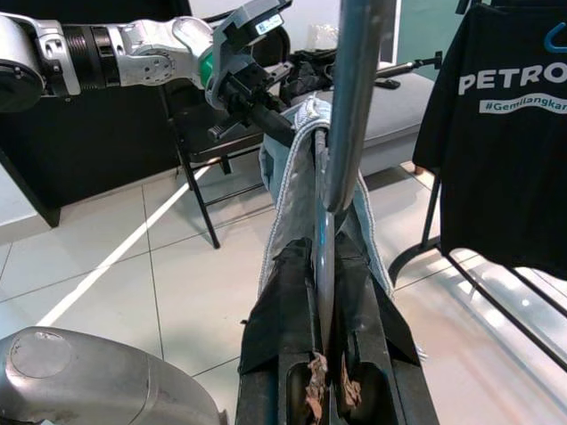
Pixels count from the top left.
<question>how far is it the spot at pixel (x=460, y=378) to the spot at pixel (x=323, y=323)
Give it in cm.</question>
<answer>About 94 cm</answer>
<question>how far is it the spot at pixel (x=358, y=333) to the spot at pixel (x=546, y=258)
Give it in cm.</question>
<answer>About 83 cm</answer>
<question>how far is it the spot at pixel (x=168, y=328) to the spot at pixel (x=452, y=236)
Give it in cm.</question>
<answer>About 79 cm</answer>
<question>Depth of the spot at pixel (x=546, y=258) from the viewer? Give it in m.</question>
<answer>About 0.72 m</answer>
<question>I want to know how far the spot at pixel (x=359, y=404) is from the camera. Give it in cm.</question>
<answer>About 6 cm</answer>
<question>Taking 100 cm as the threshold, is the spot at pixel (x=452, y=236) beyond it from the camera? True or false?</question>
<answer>False</answer>
